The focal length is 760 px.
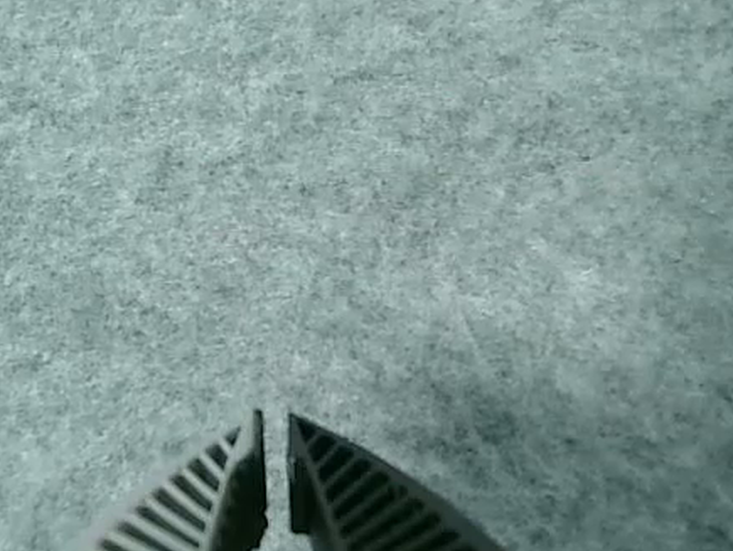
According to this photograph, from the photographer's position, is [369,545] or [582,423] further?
[582,423]

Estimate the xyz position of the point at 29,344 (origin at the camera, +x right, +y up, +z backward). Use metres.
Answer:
(-0.075, -0.015, -0.167)

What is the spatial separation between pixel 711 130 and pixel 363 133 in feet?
0.237

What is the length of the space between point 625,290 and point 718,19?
0.207 feet

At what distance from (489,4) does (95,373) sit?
11.9 cm

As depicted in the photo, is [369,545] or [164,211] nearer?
[369,545]

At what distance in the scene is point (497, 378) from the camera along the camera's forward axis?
0.154 m

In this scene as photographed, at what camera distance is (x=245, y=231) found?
0.167 meters

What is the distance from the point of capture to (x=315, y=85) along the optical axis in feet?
0.573

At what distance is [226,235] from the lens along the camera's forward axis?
0.550 ft

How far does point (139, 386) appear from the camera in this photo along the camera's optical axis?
0.161 m

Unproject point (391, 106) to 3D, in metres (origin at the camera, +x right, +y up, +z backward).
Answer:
(0.006, 0.037, -0.171)

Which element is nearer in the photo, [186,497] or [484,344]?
[186,497]

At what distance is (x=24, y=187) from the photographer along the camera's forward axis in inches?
7.02

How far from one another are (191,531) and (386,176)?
9.4cm

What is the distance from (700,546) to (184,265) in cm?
11.6

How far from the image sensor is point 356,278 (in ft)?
0.531

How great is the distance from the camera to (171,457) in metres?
0.156

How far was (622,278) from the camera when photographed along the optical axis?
156mm

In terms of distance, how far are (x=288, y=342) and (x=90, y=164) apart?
6.6 cm

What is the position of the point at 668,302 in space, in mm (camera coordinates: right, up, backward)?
(59, -5, -155)
